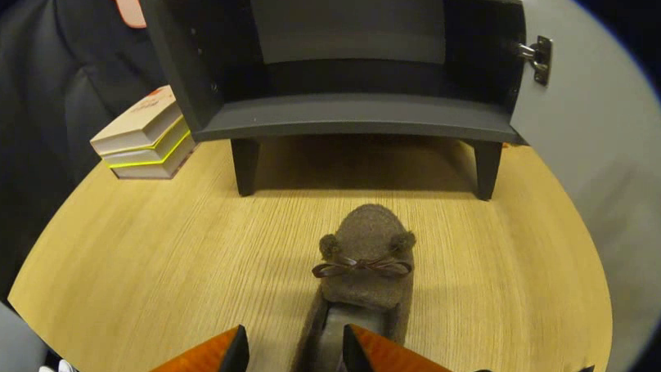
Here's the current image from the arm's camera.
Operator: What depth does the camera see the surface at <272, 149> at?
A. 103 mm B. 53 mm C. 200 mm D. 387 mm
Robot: D
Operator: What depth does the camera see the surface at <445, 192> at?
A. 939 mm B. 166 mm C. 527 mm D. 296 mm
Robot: D
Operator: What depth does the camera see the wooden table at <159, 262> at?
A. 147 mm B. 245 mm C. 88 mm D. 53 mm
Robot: B
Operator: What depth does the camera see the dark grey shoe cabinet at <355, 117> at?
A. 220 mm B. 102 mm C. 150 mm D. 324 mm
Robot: A
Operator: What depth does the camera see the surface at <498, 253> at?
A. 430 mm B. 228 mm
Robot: B
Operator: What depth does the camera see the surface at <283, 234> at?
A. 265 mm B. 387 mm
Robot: A
